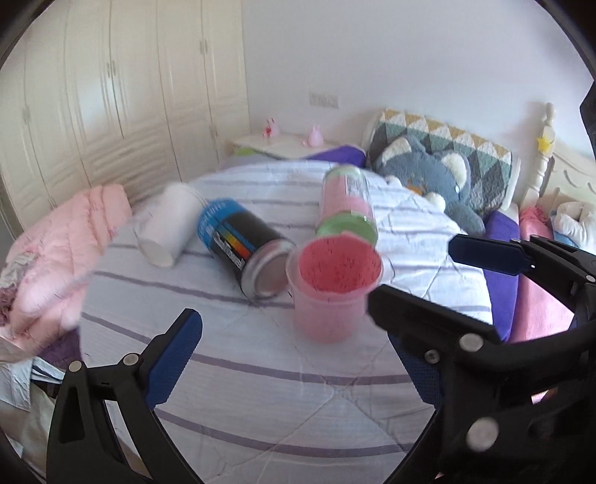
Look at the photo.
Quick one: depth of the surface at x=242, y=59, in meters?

roughly 1.563 meters

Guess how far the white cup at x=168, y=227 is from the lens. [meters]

roughly 0.239 meters

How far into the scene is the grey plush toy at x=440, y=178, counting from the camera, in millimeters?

roughly 686 millimeters

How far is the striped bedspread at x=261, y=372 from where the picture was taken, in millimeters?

roughly 159 millimeters

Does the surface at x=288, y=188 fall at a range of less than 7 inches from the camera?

no

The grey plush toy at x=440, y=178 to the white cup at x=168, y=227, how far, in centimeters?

roughly 84.2 centimeters

